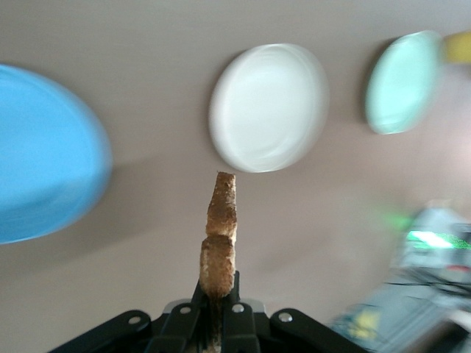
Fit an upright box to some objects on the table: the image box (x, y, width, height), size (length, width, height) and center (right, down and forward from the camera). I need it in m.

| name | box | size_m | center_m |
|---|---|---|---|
| white plate | [210, 44, 118, 128] | [0.235, 0.196, 0.025] | [0.069, -0.109, 0.470] |

